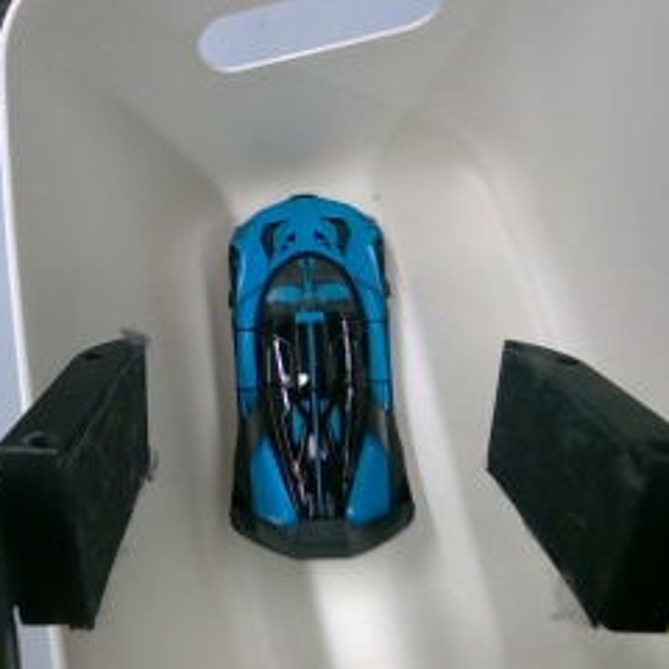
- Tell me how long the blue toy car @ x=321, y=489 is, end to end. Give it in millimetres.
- 148 millimetres.
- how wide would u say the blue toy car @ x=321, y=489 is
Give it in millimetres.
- 60 millimetres.
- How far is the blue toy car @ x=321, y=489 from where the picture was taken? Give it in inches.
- 9 inches.
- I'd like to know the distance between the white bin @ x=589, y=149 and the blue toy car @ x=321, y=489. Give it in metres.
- 0.16 metres.
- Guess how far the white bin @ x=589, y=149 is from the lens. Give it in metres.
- 0.23 metres.
